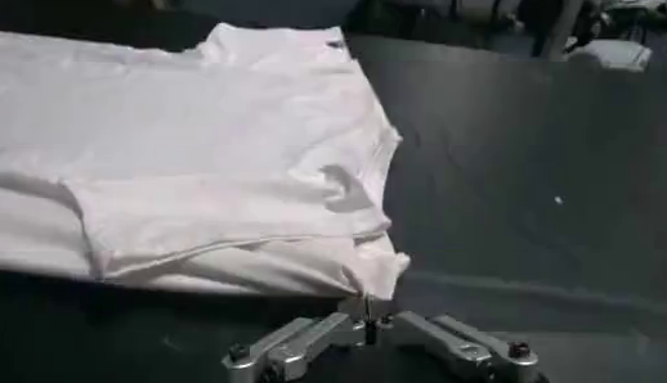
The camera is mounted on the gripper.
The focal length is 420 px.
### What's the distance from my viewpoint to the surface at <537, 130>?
about 17.3 inches

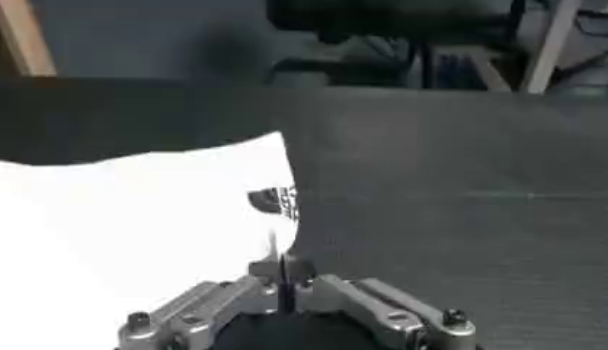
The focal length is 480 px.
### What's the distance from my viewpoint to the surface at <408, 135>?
about 11.4 inches

